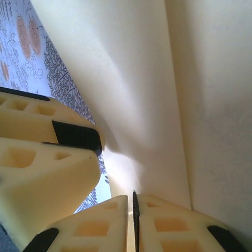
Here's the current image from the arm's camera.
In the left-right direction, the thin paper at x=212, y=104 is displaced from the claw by 0.9 inches to the right.
